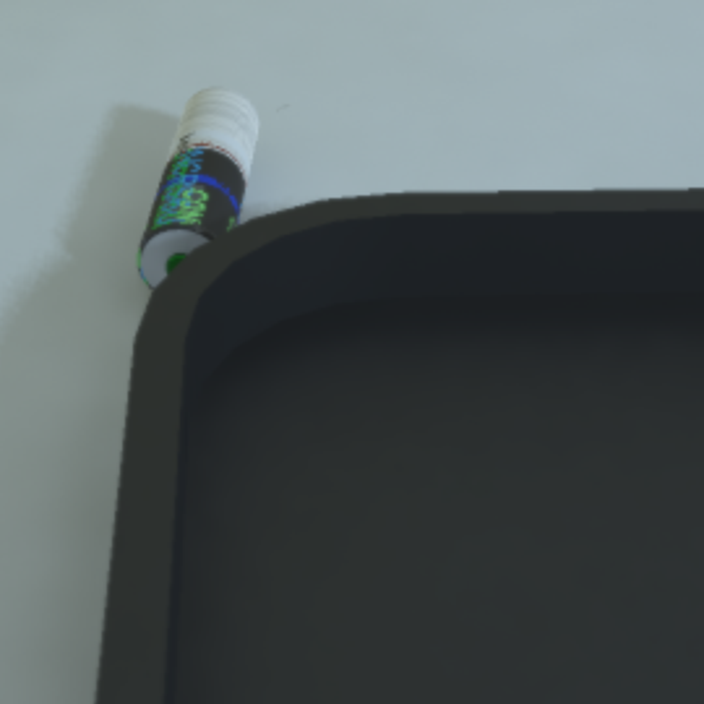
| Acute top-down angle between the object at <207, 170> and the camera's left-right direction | 87 deg |
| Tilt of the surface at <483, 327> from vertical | 90 deg |
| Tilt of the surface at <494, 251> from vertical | 0 deg |
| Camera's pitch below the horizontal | 35 deg |
